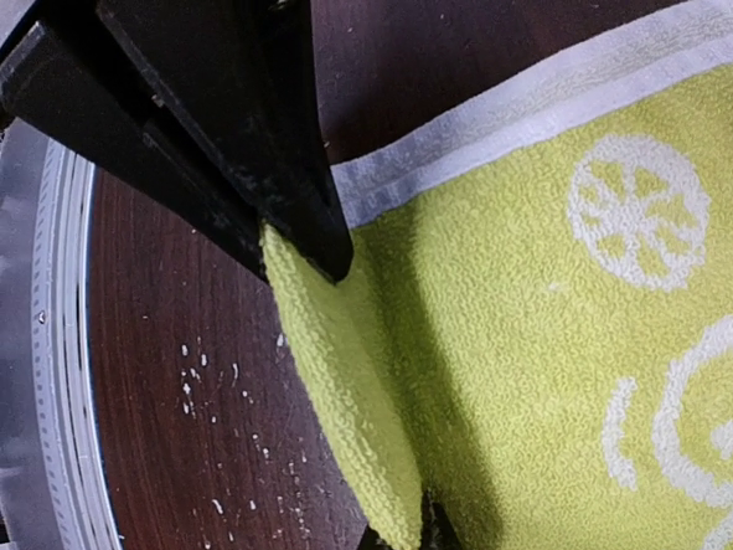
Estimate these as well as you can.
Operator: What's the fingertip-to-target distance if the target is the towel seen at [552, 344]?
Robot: about 5.4 centimeters
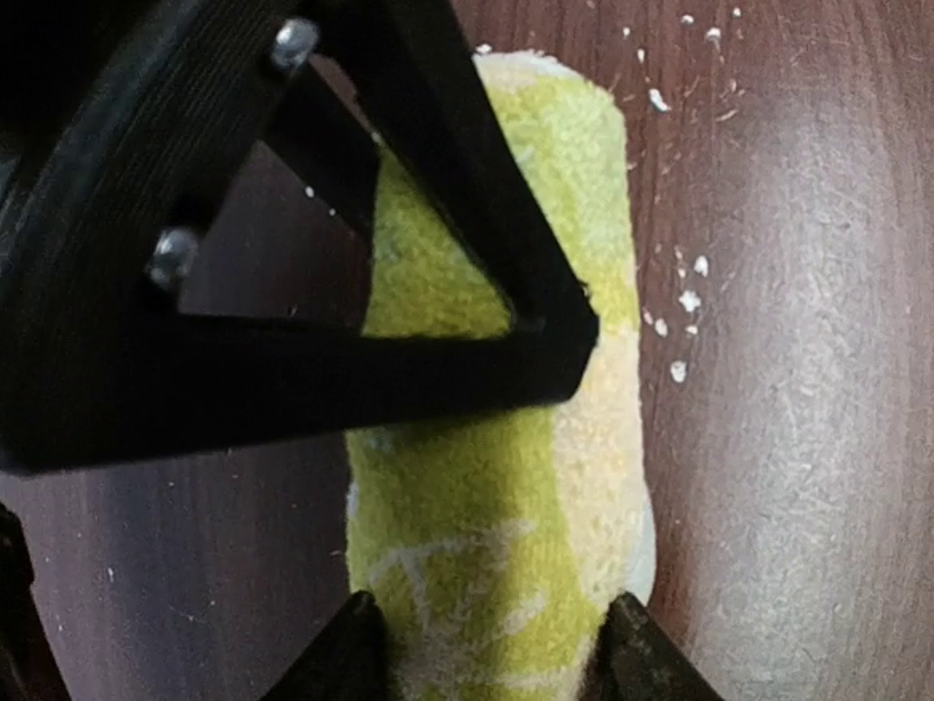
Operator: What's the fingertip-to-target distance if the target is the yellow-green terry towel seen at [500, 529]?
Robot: about 3.3 centimeters
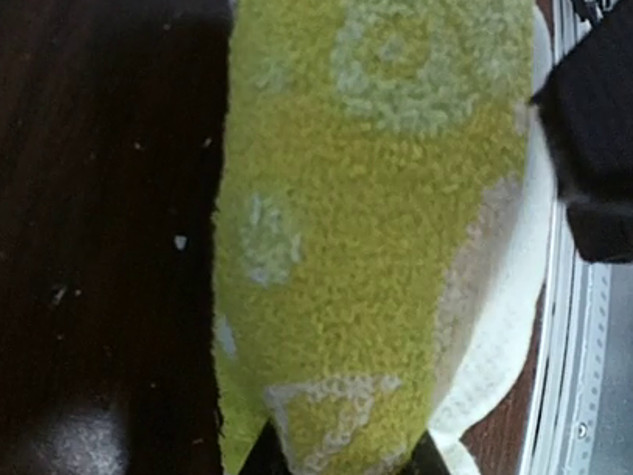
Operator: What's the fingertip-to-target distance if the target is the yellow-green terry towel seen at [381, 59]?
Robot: about 7.2 centimeters
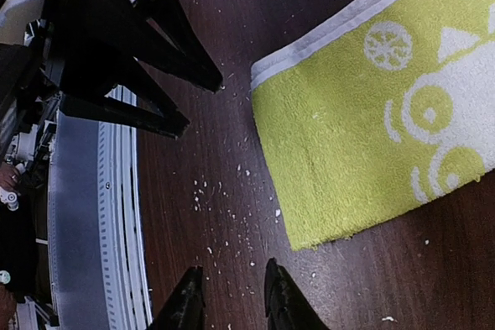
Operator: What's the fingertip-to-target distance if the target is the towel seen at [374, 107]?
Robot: about 11.4 centimeters
